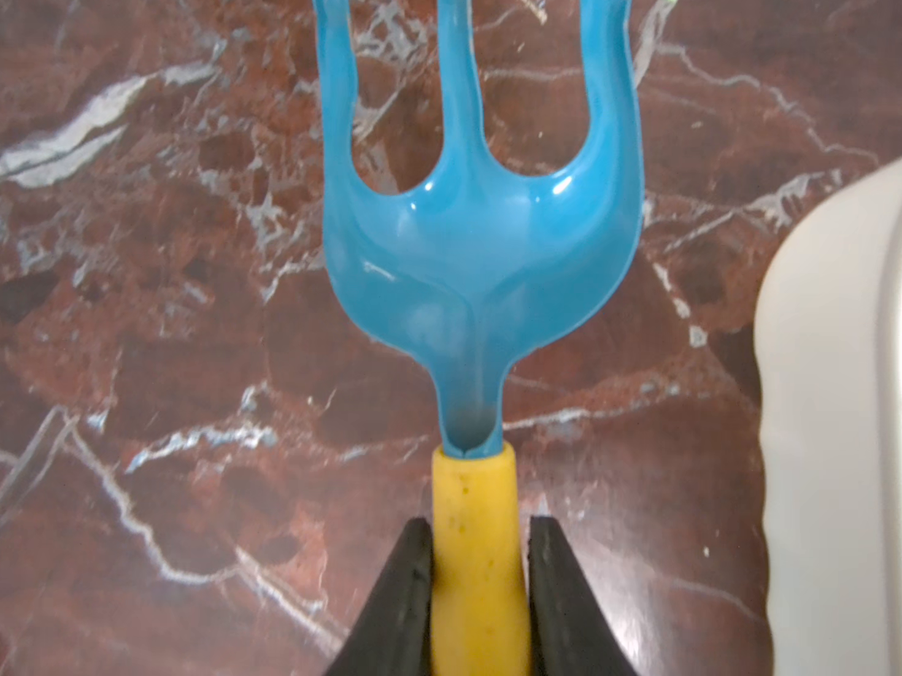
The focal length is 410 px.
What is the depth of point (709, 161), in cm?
13.0
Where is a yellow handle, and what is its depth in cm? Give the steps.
Pixel: (479, 628)
Opposite edges: (434, 561), (521, 559)
Apparent size = √((521 − 434)² + (561 − 559)²) = 87 px
Actual size ≈ 1.6 cm
Depth = focal length × actual size / apparent size = 410 × 1.6 / 87 = 7.5 cm
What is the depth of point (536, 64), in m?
0.134
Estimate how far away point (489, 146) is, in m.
0.133
